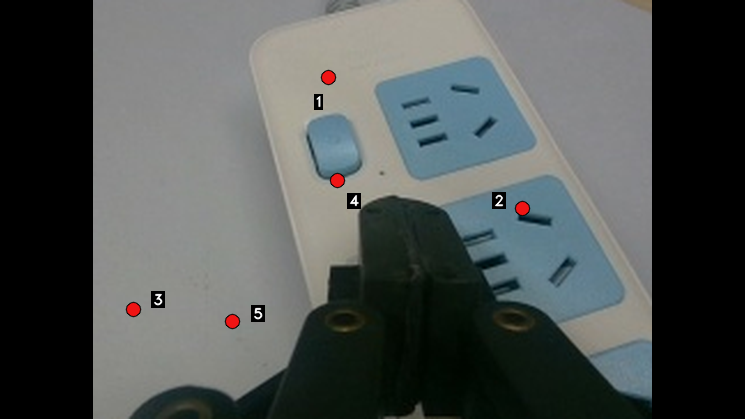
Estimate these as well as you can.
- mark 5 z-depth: 0.138 m
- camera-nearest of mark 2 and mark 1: Mark 2
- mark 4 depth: 0.124 m
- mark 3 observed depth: 0.140 m
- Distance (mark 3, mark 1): 0.087 m
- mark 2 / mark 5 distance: 0.083 m
